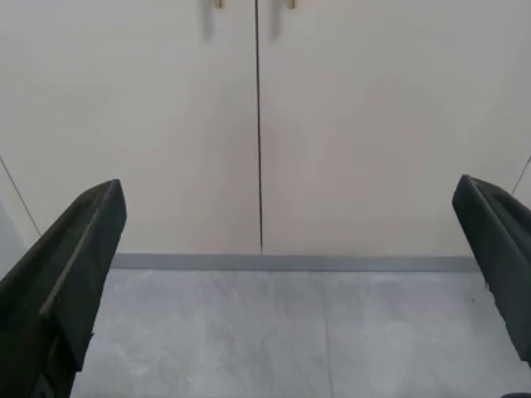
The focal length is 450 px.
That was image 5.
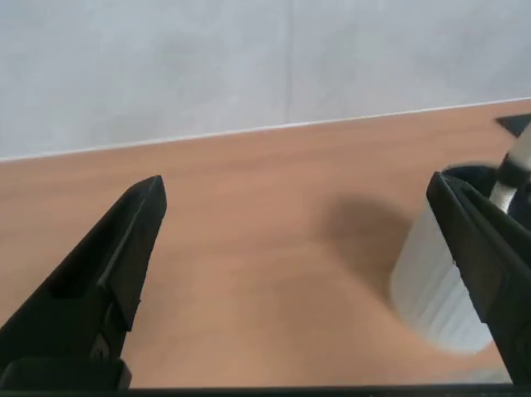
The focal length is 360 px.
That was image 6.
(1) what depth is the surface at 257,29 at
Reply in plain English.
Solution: The surface at 257,29 has a depth from the camera of 728mm.
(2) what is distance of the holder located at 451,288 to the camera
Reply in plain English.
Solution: In this image, the depth of the holder located at 451,288 is roughly 411mm.
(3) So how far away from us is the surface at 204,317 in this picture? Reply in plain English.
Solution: The photo places the surface at 204,317 at a depth of 514mm.
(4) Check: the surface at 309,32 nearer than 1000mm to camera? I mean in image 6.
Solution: yep
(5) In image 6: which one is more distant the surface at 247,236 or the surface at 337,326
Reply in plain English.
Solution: As for the surface at 247,236 and the surface at 337,326, the farther away is the surface at 247,236.
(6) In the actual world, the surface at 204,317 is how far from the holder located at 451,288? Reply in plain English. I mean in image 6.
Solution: The surface at 204,317 and the holder located at 451,288 sit about 327mm from each other.
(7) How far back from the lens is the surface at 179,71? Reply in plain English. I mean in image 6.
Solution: Measured from the camera, the surface at 179,71 is 755mm away.
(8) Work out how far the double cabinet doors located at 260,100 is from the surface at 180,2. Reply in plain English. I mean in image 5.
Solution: The segment joining the double cabinet doors located at 260,100 and the surface at 180,2 has a length of 165mm.
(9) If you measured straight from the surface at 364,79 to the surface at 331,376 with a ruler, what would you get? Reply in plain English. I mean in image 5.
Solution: The direct distance between the surface at 364,79 and the surface at 331,376 works out to 520mm.
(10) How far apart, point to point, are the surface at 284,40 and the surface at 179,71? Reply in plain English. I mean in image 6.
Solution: The direct distance between the surface at 284,40 and the surface at 179,71 works out to 228mm.
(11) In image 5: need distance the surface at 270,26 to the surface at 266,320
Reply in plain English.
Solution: Taking depth into account, the surface at 270,26 and the surface at 266,320 are 563mm apart.
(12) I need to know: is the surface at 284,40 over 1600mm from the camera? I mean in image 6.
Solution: nope
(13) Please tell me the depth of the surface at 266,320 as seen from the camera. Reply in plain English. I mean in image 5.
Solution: The distance from the camera to the surface at 266,320 is 886mm.
